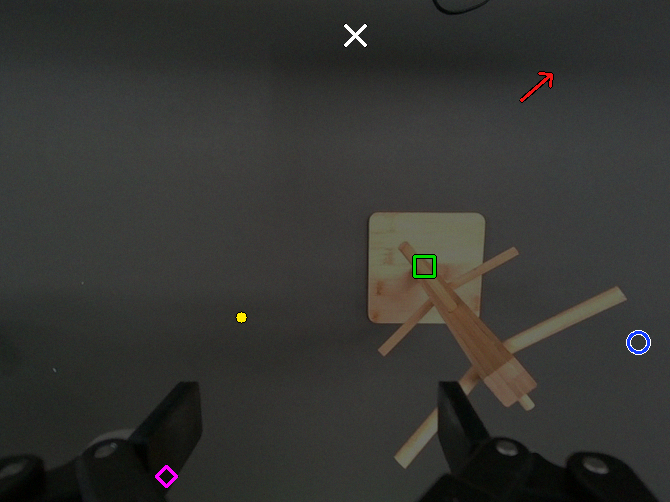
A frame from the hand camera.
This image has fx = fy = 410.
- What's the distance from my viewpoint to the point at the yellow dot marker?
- 0.607 m.
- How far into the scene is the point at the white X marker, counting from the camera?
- 0.542 m.
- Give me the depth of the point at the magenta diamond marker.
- 0.121 m.
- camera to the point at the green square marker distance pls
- 0.333 m.
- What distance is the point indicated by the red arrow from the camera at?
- 0.542 m.
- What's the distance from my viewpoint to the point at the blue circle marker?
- 0.595 m.
